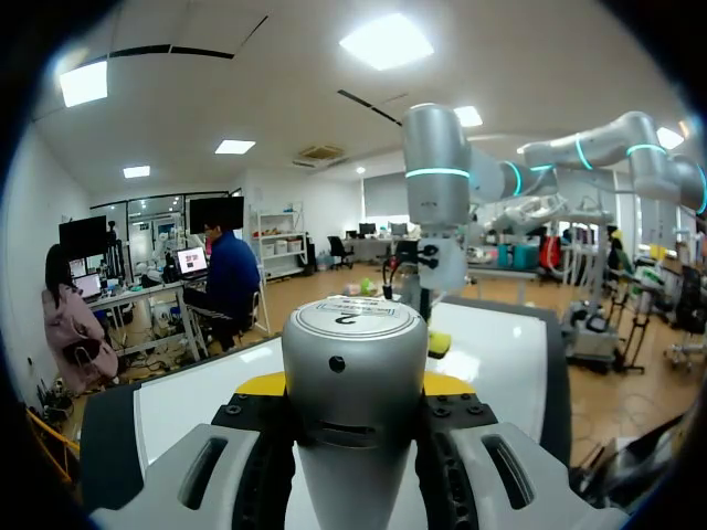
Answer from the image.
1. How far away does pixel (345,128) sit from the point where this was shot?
311.9 cm
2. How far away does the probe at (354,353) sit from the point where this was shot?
6.6 cm
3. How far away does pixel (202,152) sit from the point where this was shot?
301.8 cm
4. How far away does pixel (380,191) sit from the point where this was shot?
575.4 cm
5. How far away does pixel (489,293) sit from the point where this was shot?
315.6 cm
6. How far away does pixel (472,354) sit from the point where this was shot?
43.7 cm
